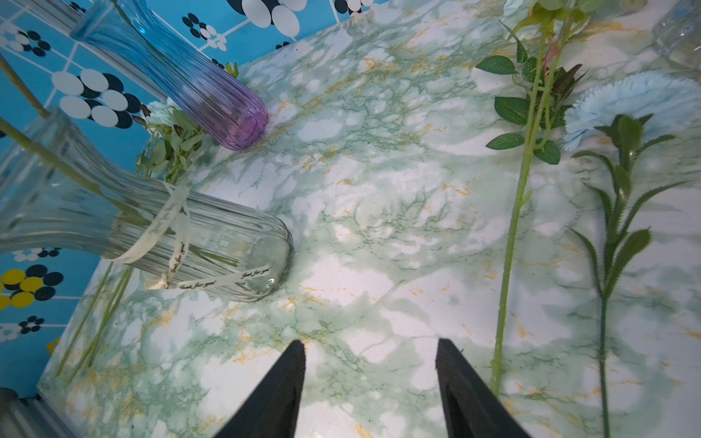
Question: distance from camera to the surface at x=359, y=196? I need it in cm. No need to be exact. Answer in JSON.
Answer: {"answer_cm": 30}

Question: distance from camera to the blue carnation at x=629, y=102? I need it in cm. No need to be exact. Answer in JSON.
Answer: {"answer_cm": 17}

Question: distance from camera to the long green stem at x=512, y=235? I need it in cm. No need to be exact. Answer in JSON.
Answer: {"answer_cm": 21}

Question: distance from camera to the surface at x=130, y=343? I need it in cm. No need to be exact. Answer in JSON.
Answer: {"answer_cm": 38}

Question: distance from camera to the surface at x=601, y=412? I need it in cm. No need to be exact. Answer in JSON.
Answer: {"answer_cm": 15}

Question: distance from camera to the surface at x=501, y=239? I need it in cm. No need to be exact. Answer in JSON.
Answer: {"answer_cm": 22}

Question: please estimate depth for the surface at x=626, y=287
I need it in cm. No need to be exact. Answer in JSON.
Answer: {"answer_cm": 17}

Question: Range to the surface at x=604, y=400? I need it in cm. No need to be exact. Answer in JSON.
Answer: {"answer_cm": 16}

